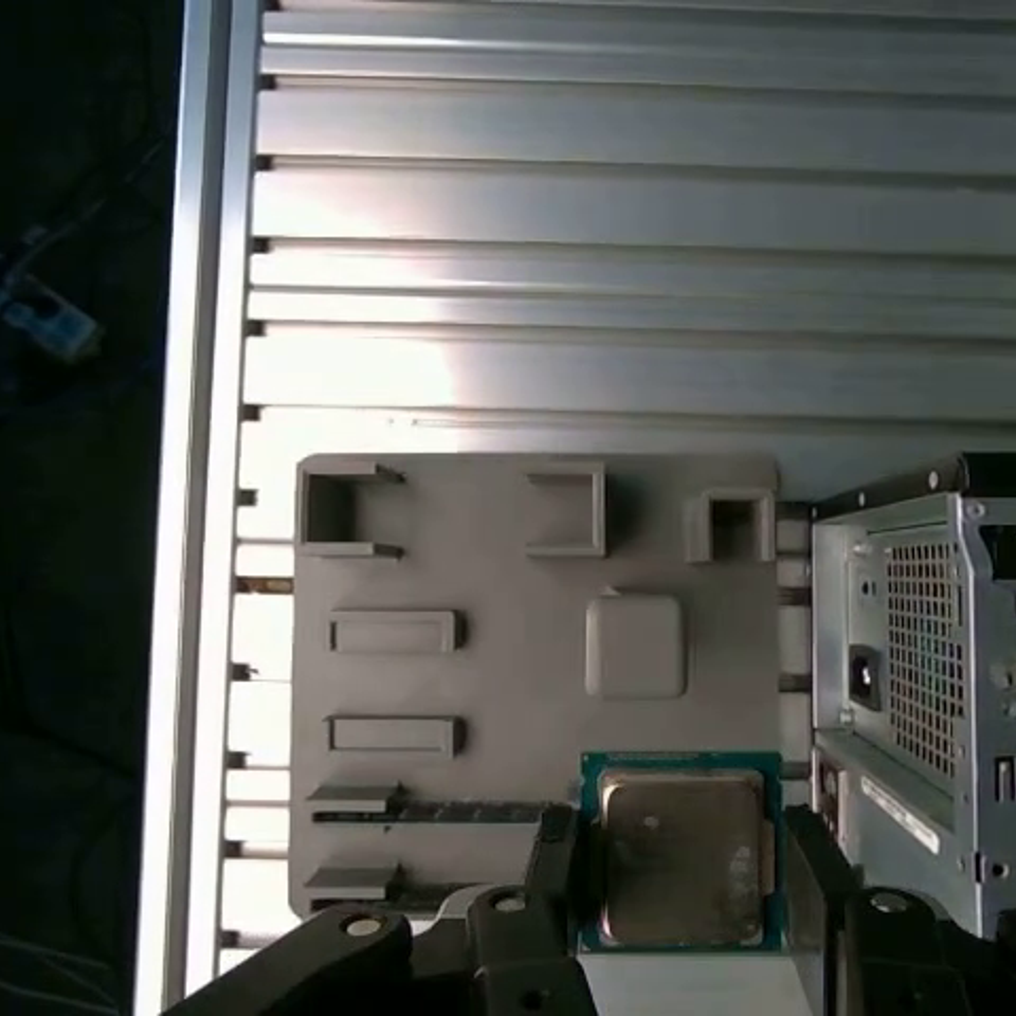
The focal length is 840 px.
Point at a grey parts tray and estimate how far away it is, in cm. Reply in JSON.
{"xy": [511, 614], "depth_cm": 37.6}
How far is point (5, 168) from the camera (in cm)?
122.4
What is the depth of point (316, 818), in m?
0.348
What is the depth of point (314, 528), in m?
0.347
